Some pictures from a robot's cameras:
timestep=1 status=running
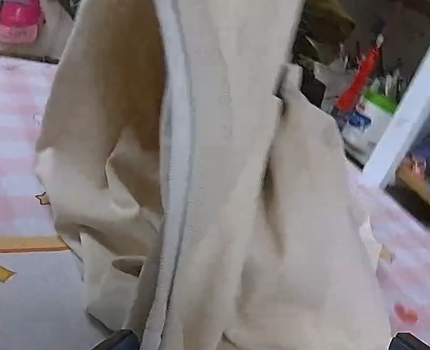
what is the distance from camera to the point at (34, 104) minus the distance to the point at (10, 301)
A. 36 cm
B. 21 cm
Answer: B
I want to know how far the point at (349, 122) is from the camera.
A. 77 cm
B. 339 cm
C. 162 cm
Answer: A
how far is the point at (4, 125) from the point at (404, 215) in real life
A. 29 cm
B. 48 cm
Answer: B
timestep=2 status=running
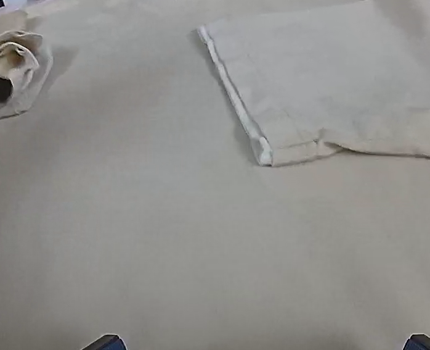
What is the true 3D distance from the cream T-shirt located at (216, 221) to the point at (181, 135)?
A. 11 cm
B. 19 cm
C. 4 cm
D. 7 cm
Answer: D
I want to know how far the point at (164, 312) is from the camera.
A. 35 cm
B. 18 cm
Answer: B
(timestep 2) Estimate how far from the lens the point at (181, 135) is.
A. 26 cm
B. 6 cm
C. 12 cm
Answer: A
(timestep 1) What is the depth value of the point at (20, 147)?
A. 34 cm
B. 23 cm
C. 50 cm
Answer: A
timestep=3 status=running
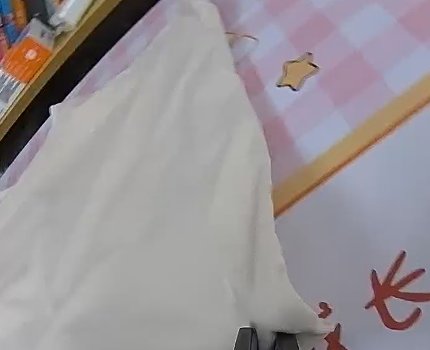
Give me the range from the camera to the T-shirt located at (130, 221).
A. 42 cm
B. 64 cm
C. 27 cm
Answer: C
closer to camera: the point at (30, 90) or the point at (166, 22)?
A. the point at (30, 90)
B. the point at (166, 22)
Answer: B
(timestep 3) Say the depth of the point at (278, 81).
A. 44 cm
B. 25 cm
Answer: B
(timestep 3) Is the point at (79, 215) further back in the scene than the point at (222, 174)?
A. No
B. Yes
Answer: B
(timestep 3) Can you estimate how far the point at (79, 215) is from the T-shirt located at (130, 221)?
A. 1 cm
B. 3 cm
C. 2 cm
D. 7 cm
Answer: D
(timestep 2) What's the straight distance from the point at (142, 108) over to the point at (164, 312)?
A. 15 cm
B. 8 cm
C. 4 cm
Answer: A
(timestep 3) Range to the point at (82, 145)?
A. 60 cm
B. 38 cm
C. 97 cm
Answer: B
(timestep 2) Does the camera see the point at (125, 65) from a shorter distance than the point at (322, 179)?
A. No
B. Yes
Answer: A
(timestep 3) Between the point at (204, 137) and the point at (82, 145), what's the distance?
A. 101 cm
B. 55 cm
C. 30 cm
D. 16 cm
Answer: D
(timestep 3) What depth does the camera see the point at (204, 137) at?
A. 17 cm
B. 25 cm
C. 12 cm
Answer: B
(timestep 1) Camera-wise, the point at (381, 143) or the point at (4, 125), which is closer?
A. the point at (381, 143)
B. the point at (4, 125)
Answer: B
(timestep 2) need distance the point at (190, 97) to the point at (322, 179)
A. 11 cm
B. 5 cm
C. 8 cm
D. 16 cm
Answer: A
